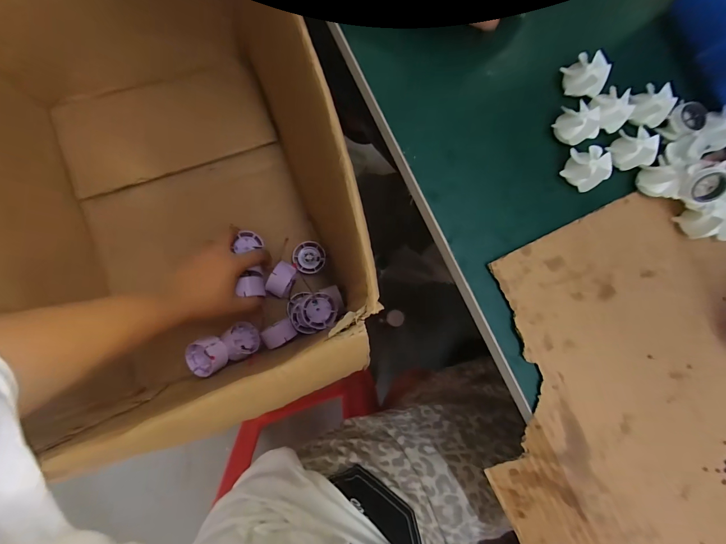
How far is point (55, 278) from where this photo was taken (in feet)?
1.280

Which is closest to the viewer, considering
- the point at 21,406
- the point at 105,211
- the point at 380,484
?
the point at 21,406

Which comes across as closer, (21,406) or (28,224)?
(21,406)

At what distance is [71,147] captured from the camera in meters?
0.474

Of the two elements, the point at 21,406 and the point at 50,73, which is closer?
the point at 21,406

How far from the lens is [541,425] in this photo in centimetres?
24.8

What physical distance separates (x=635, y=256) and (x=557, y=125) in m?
0.121

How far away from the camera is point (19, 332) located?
229mm

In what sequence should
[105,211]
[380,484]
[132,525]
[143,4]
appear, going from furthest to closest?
[132,525]
[105,211]
[143,4]
[380,484]

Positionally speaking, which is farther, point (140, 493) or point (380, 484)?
point (140, 493)

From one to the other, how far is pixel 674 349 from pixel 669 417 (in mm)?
52

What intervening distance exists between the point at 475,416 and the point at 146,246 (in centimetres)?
49.7

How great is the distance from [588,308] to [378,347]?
2.656 ft

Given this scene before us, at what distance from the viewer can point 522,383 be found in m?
0.251

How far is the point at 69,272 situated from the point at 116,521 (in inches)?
28.99

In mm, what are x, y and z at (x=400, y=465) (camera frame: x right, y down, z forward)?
(44, 224, 382)

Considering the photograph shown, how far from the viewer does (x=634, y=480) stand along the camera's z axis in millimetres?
248

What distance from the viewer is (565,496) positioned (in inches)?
9.81

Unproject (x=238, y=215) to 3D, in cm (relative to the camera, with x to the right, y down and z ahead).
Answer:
(-19.3, -8.8, 50.8)

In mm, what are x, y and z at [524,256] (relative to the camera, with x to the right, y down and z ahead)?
(127, -12, 259)

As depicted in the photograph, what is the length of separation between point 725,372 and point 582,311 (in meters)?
0.129

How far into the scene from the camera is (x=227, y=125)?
50.8 cm

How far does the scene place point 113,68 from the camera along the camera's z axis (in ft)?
1.493
